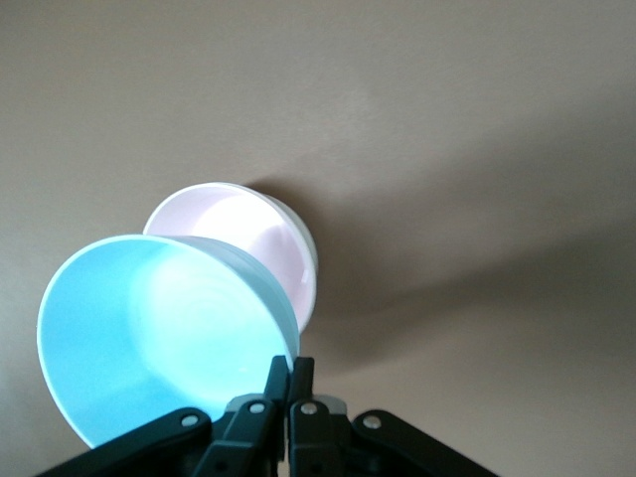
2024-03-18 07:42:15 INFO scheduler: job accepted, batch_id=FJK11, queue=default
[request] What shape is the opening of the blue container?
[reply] Its opening is round.
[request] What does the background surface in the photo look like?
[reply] A plain greyish-beige surface
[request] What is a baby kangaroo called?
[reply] A joey
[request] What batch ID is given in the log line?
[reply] FJK11
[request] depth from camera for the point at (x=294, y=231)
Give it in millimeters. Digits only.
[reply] 240
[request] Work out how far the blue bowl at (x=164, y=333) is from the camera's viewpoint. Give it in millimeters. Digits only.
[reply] 196
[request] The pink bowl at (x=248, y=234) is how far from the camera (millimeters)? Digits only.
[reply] 273
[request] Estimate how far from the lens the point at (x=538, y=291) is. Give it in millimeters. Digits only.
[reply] 239
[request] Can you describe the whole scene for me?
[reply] A light blue cup or bowl sits in front of a pale pinkish-white one, with both openings brightly lit. A dark shadow stretches to the right across a plain greyish-beige surface. Black gripper parts with screws show at the bottom edge.
